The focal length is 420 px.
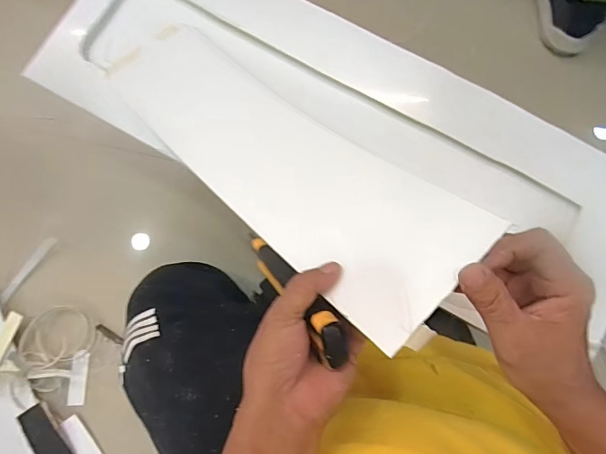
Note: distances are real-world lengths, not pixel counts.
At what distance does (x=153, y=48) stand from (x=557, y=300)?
19.45 inches

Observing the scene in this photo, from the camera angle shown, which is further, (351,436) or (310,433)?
(351,436)

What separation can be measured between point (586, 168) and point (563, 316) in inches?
10.71

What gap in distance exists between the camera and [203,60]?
499 mm

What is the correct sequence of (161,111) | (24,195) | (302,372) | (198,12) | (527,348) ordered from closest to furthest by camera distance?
(527,348) < (302,372) < (161,111) < (198,12) < (24,195)

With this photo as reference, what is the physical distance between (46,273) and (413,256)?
0.681 metres

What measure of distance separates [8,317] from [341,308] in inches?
25.28

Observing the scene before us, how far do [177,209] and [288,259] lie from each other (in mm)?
536

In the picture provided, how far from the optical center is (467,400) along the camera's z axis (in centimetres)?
36.3

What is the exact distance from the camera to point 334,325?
0.985ft

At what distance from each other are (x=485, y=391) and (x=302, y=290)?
198 millimetres

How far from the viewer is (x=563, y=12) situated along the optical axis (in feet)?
2.466

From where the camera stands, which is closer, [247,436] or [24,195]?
[247,436]

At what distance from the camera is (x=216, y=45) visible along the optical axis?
1.661 feet

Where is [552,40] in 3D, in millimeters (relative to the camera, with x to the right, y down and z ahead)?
(479, -356, 784)

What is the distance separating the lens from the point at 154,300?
582 mm

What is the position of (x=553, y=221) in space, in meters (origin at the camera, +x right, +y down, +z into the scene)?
(0.283, -0.006, 0.463)

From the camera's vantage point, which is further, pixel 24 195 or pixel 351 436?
pixel 24 195

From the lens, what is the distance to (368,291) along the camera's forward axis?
303 millimetres

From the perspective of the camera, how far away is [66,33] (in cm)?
50.1

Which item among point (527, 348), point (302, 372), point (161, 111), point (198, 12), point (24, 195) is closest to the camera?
point (527, 348)

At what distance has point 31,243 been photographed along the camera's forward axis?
75.1 centimetres

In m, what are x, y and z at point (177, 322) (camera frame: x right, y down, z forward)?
(-0.160, 0.122, 0.539)
